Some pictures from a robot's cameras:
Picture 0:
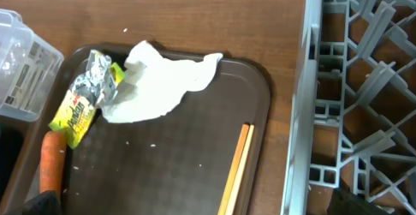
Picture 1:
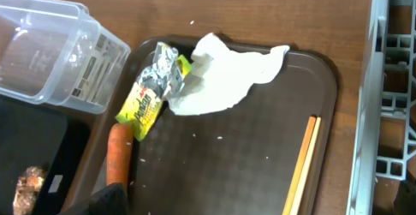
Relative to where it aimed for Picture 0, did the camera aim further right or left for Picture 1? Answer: Left.
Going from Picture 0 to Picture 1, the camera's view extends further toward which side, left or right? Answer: Left.
